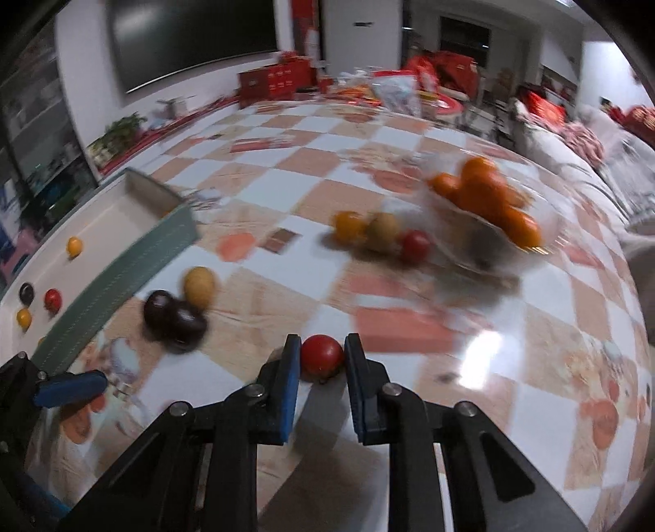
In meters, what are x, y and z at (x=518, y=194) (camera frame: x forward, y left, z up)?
(0.142, -0.152, 0.066)

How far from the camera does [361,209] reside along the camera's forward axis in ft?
0.667

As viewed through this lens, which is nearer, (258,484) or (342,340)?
(258,484)

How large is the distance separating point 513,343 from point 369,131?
0.325 m

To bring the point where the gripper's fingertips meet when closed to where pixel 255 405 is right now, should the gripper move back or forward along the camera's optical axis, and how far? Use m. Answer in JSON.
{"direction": "back", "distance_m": 0.056}

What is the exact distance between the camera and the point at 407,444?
2.14 inches

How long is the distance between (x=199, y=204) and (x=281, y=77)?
2264mm

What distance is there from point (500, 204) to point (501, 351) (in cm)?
9.2

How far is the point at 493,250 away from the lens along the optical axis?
12.2 cm

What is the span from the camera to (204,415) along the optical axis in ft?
0.225

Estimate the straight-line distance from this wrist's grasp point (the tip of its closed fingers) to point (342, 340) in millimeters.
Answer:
11

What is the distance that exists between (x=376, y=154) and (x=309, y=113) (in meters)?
0.202

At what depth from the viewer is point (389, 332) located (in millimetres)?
135

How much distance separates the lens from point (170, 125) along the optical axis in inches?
53.91

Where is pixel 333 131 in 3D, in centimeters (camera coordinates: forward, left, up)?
(31.9, -1.7, 21.4)

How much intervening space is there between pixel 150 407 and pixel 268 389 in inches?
3.55

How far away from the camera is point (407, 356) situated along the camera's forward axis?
0.125 meters

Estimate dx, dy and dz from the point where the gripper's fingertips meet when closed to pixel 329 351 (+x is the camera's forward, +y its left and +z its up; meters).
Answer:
(-0.015, -0.003, 0.003)

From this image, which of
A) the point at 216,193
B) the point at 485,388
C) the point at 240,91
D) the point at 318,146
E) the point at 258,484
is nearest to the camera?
the point at 258,484

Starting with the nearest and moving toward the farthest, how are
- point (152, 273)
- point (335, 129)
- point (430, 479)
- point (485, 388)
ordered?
point (430, 479) → point (485, 388) → point (152, 273) → point (335, 129)

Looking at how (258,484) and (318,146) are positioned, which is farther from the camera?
(318,146)

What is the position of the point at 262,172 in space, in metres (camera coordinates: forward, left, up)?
(0.252, 0.064, 0.118)

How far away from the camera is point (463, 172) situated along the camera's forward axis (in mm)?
158

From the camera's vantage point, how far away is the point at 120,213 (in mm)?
227

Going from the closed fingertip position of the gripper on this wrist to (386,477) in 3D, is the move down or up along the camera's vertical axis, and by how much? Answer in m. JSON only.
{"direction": "down", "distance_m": 0.054}

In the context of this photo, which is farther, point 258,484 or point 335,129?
point 335,129

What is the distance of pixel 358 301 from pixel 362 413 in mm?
82
